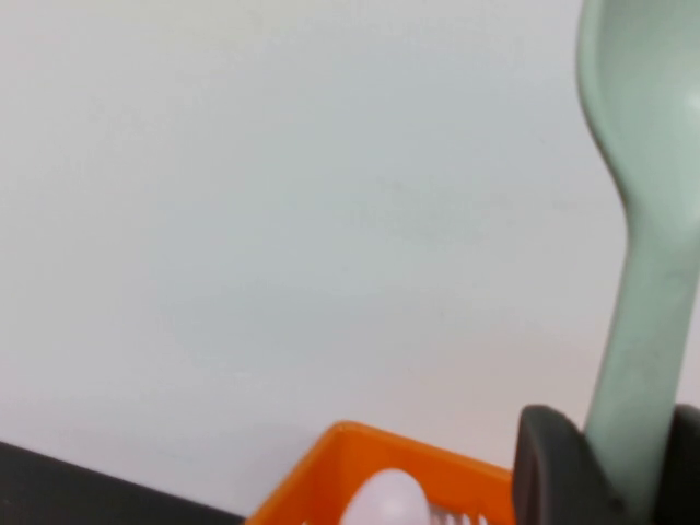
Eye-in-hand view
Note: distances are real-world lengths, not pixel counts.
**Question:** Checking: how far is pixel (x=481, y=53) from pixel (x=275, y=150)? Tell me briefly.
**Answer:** ~0.103 m

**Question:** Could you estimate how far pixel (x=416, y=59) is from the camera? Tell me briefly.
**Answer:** Somewhere near 0.280 m.

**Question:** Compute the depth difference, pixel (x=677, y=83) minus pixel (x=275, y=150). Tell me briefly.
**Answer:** Close to -0.190 m.

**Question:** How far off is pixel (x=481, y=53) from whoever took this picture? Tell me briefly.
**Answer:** Maybe 0.271 m.

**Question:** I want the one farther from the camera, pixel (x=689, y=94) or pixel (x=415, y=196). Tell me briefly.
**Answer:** Pixel (x=415, y=196), by depth.

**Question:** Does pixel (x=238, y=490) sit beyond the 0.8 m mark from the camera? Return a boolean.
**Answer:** false

